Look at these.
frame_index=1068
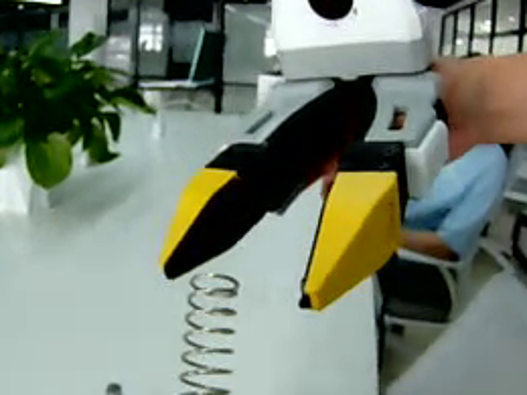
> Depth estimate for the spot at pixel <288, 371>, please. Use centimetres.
I'd say 38.8 cm.
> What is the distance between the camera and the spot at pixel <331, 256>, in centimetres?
That's 12.9 cm.
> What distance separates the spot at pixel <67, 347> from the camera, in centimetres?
Approximately 36.5 cm.
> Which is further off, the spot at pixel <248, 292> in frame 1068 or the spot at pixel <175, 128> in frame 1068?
The more distant is the spot at pixel <175, 128> in frame 1068.
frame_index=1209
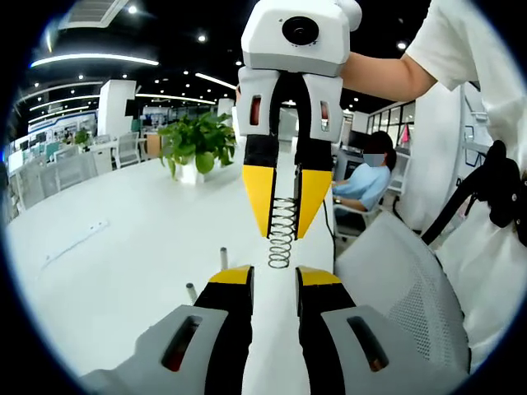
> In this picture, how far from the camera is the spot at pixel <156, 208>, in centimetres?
46.0 cm.
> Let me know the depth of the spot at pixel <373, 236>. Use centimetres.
Estimated at 28.2 cm.
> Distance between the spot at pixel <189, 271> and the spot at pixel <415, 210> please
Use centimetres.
The distance is about 289.6 cm.
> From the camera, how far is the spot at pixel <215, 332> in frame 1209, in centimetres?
Close to 4.4 cm.
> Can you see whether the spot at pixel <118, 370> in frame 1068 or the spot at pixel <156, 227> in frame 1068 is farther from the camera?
The spot at pixel <156, 227> in frame 1068 is the farther one.
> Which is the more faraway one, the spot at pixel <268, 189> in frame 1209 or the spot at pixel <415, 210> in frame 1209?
It would be the spot at pixel <415, 210> in frame 1209.
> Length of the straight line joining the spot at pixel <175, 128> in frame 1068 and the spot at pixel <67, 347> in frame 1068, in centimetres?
Close to 119.7 cm.
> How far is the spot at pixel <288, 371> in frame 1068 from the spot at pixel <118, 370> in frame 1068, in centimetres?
Somewhere around 16.1 cm.
